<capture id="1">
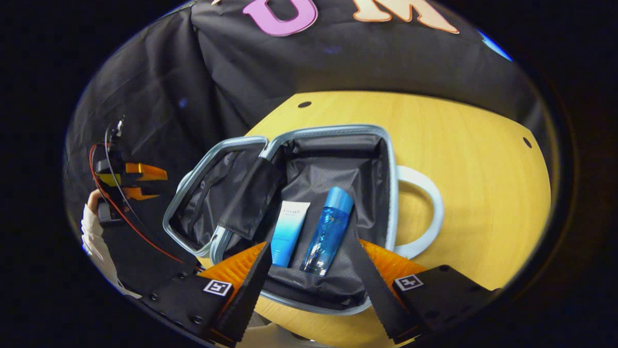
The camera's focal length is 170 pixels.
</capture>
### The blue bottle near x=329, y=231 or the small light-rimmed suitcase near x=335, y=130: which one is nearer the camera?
The blue bottle.

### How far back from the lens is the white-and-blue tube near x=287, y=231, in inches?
9.9 inches.

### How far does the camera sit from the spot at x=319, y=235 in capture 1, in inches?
8.7 inches.

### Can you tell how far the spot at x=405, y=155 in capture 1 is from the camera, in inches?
11.7 inches.

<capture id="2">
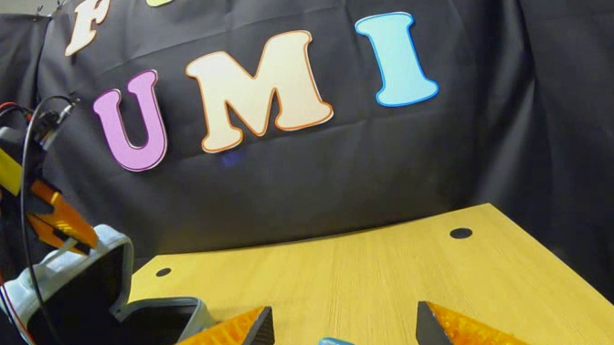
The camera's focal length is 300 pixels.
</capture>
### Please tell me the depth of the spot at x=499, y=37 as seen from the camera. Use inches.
25.9 inches.

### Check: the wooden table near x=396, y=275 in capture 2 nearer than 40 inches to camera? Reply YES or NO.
YES.

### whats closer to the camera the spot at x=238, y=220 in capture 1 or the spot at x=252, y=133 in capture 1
The spot at x=238, y=220 in capture 1.

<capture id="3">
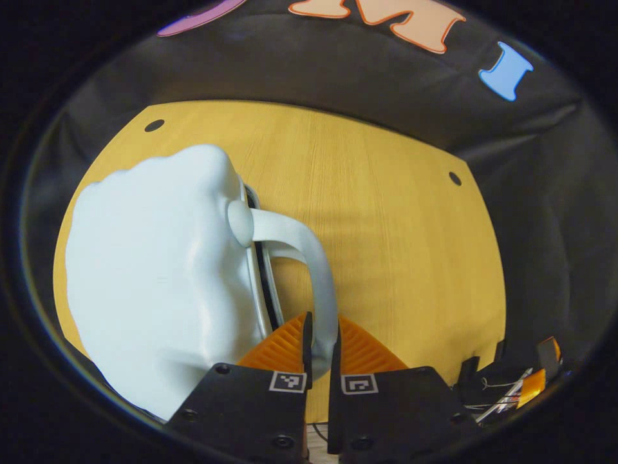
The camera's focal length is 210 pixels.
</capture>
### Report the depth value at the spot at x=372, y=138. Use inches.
17.5 inches.

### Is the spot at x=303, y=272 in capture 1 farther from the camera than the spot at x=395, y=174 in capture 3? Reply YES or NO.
NO.

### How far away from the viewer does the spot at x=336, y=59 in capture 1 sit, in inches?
17.4 inches.

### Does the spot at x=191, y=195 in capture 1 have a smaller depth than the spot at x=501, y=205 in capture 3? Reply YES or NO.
YES.

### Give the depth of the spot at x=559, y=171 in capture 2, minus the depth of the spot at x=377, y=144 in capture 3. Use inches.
8.2 inches.

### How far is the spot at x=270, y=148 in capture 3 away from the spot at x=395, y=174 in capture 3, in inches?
10.6 inches.

